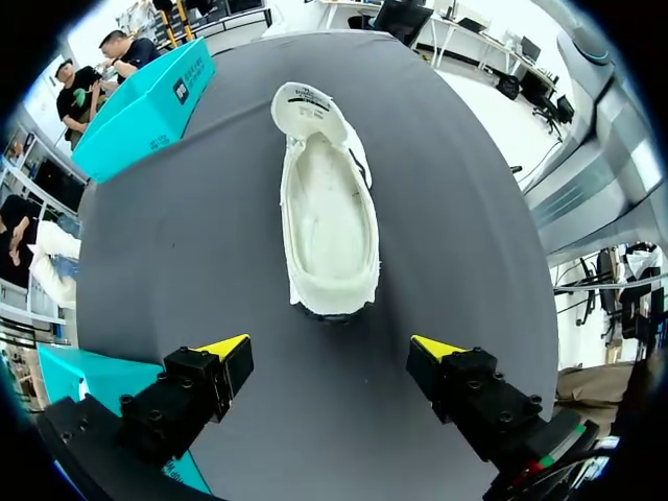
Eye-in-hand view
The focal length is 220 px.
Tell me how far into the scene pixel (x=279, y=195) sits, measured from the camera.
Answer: About 11.1 inches from the camera.
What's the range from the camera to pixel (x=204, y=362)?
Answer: About 2.6 inches.
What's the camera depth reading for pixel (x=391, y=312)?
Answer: 9.5 inches or so.
